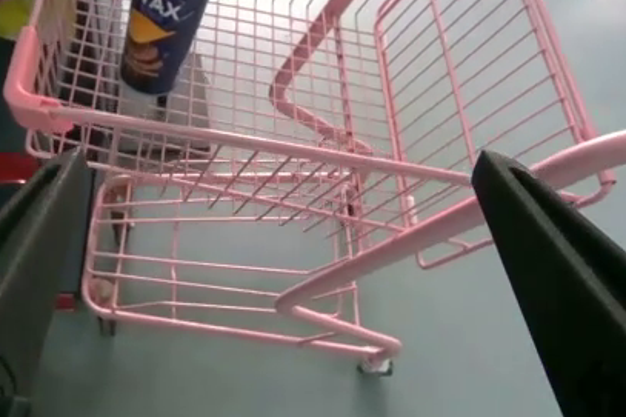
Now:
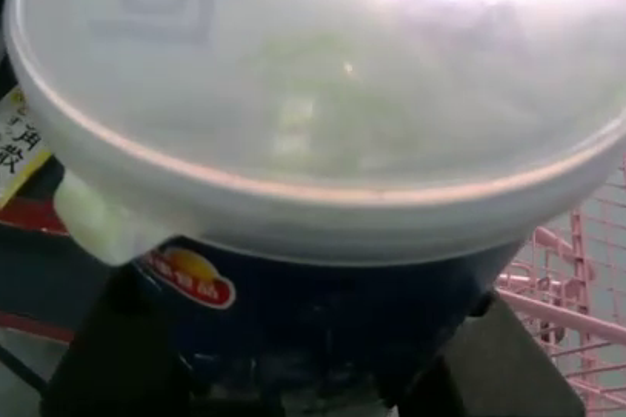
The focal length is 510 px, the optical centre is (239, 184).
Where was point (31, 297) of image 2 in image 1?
out of view
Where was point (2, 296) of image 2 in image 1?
out of view
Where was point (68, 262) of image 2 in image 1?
out of view
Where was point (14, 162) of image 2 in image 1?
out of view
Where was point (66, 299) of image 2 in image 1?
out of view
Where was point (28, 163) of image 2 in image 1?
out of view
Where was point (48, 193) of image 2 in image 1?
out of view
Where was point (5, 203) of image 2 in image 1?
out of view
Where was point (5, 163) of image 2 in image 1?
out of view
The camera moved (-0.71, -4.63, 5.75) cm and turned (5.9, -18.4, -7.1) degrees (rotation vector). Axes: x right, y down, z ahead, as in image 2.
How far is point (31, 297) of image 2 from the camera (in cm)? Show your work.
Same point in image 1: out of view, so can't triangulate
Estimated depth ≈ 97.9 cm
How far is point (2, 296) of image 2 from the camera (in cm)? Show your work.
Same point in image 1: out of view, so can't triangulate
Estimated depth ≈ 98.6 cm
